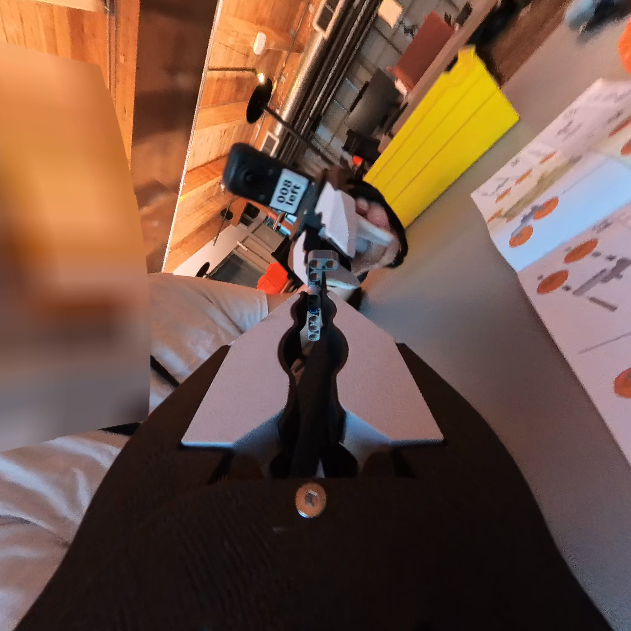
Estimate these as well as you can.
Prompt: how far is it point x=83, y=484 to point x=311, y=19
Answer in millimeters.
Response: 7296 millimeters

Prompt: Compute the depth of point x=83, y=484 in camera coordinates. Answer in millimeters.
Response: 267 millimeters

Prompt: I want to know how far point x=557, y=159 is from the camera. Answer in millimeters.
Response: 218 millimeters

